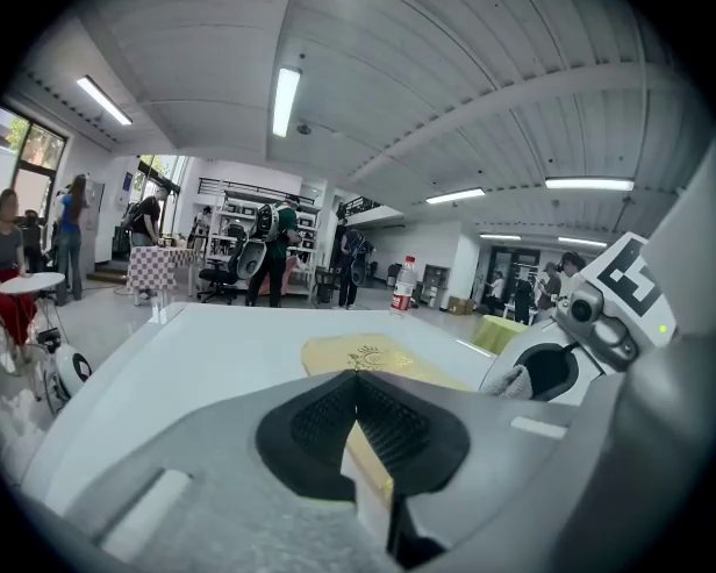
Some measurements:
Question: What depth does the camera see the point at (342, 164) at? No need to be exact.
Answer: roughly 3.3 m

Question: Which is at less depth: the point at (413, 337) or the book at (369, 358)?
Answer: the book at (369, 358)

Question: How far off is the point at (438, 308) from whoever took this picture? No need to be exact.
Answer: roughly 5.4 m

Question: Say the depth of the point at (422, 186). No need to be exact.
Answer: roughly 3.6 m

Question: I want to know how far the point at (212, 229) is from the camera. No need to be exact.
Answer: roughly 2.5 m

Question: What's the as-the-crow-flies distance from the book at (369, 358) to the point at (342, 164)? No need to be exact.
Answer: roughly 4.1 m

